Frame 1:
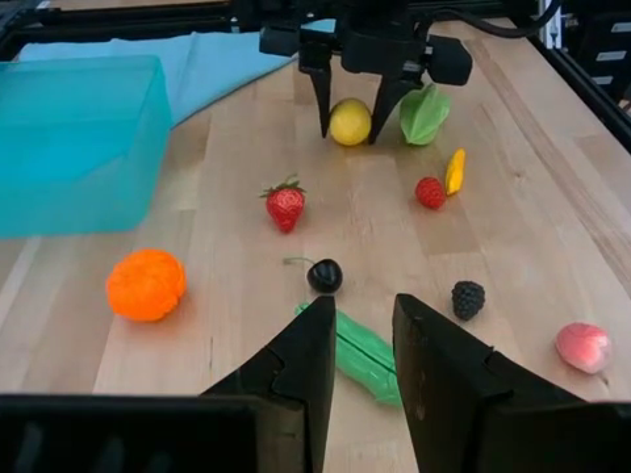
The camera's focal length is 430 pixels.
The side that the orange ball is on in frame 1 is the left.
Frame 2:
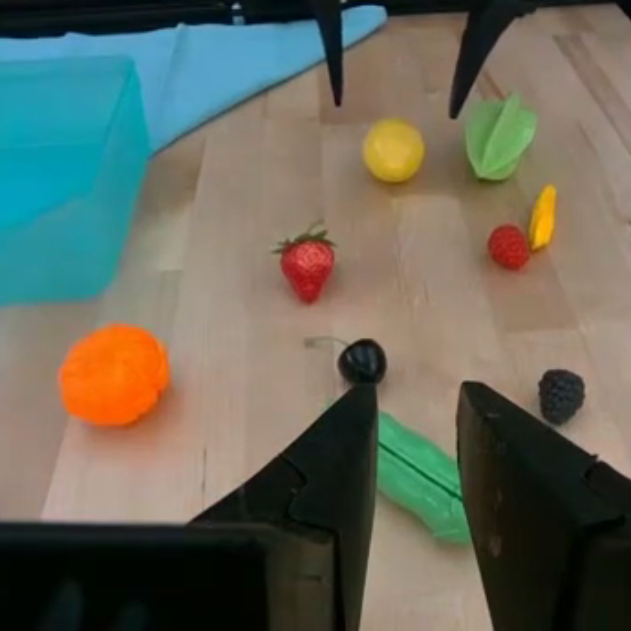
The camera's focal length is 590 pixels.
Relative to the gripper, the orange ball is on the left.
